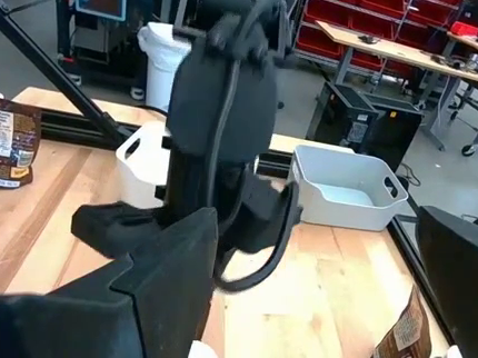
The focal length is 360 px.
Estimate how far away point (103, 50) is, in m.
2.495
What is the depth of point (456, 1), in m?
4.101
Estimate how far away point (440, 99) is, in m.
3.741
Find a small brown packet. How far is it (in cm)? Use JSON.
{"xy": [8, 120], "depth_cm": 46.9}
